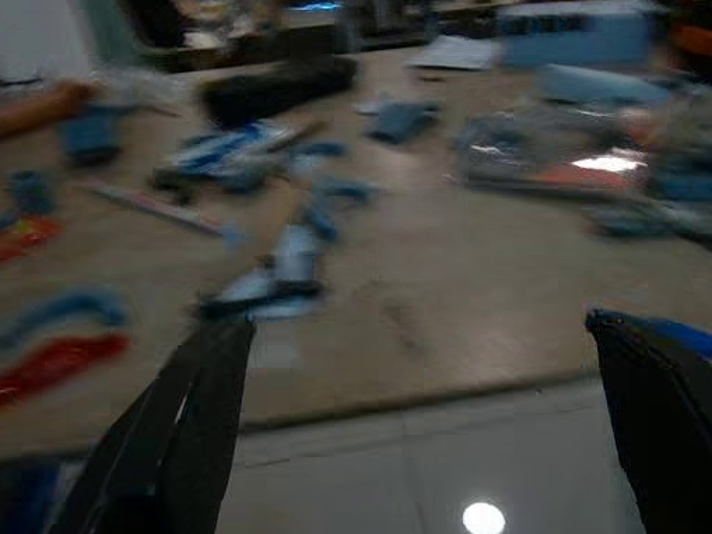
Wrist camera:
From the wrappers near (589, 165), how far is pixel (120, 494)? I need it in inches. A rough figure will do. 16 inches
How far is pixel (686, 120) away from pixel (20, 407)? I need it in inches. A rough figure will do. 18 inches
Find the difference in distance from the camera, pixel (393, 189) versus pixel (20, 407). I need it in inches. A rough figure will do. 6 inches
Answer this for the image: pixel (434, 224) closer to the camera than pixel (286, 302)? Nope
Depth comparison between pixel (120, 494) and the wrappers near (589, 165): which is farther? The wrappers near (589, 165)
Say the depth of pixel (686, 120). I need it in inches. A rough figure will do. 16 inches
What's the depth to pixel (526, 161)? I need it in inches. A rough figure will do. 17 inches
